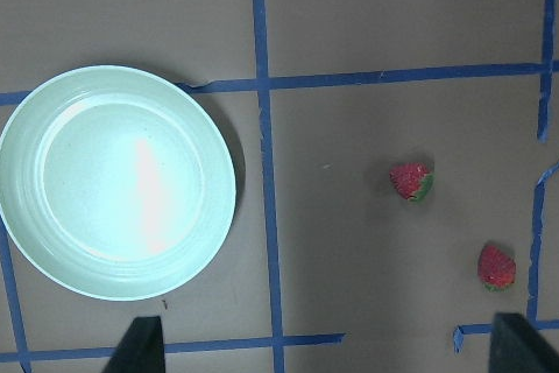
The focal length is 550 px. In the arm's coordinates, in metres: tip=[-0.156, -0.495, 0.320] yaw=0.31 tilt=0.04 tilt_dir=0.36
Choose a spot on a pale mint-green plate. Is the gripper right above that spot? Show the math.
Pale mint-green plate: pixel (115, 181)
Going straight down, the gripper lands at: (294, 167)
Gap right in the picture ≈ -0.154 m
Gap up in the picture ≈ -0.008 m
Picture right, in the arm's axes = (cos(yaw), sin(yaw)) = (cos(0.31), sin(0.31)) = (0.952, 0.305)
Picture up, in the arm's axes = (-sin(yaw), cos(yaw)) = (-0.305, 0.952)
Move = gap right * picture right + gap up * picture up = -0.154 * (0.952, 0.305) + (-0.008) * (-0.305, 0.952) = (-0.144, -0.055) m
Goal = tip + move = (-0.156, -0.495) + (-0.144, -0.055) = (-0.300, -0.550) m
Distance to move = sqrt((-0.144)^2 + (-0.055)^2) = 0.154 m
Lined up (within 0.02 m)? 0.154 >= 0.02, so no
